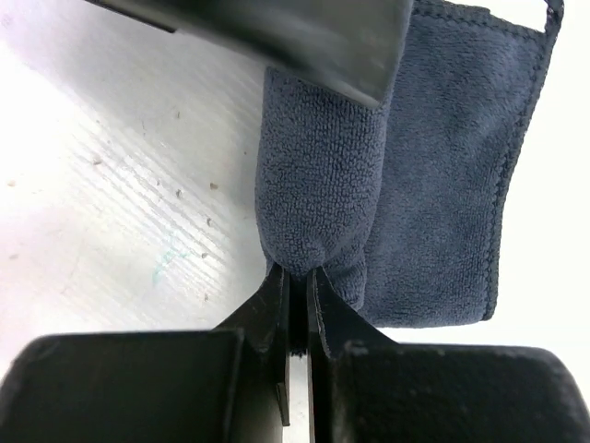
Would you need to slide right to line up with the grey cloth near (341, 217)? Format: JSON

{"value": true}

